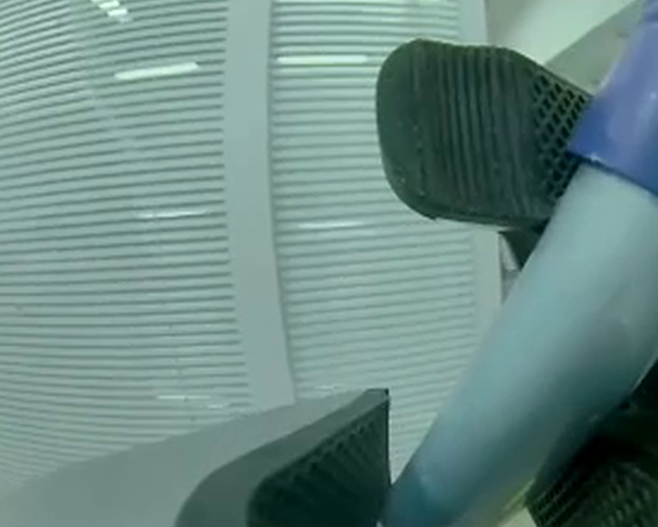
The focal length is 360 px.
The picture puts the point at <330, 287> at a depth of 28.9 inches.
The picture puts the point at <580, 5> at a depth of 69.9 inches.
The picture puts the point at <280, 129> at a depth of 27.0 inches.
